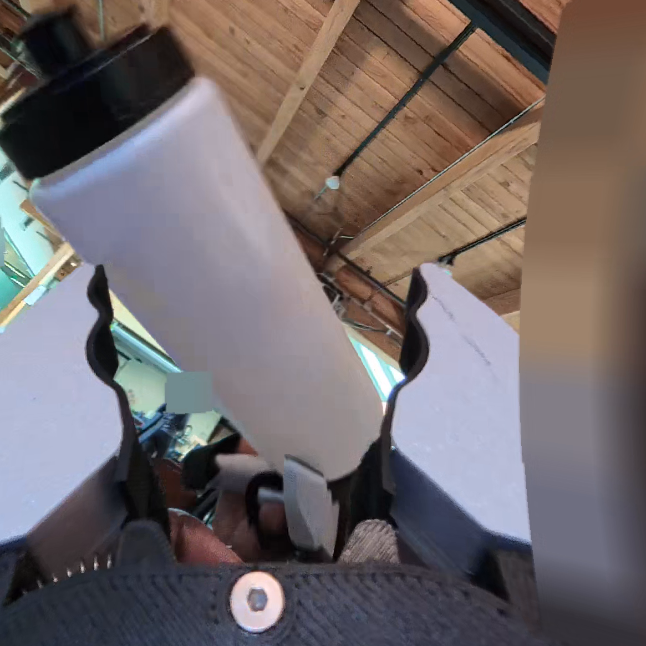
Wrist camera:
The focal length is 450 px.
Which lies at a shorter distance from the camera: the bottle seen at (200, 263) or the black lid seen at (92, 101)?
The black lid.

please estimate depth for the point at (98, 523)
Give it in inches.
Approximately 2.6 inches.

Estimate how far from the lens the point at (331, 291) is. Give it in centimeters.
Approximately 483.0 centimeters.

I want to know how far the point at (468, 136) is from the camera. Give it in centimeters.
Approximately 303.8 centimeters.

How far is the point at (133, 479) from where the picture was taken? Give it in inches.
Approximately 2.7 inches.

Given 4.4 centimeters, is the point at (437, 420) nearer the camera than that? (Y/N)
N.

